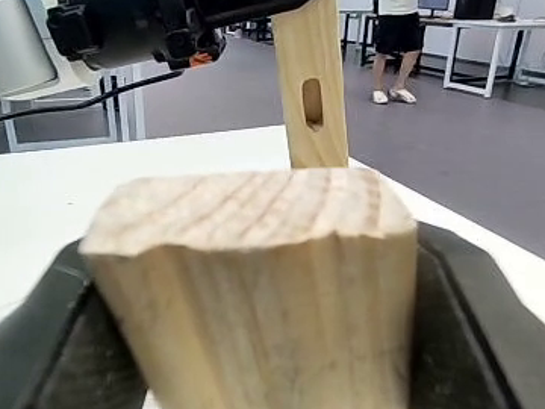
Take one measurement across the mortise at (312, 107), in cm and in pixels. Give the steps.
Physical size ≈ 2.5 cm
Opposite edges: (310, 79), (315, 130)
Apparent size = sqrt((315 - 310)^2 + (130 - 79)^2) = 51 px
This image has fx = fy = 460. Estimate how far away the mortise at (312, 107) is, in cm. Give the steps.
Distance = focal length * physical size / apparent size = 460 * 2.5 / 51 = 22.5 cm
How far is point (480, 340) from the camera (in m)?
0.060
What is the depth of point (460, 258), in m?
0.071
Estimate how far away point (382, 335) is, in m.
0.072
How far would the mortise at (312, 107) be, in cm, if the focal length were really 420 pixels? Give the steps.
Distance = focal length * physical size / apparent size = 420 * 2.5 / 51 = 20.6 cm
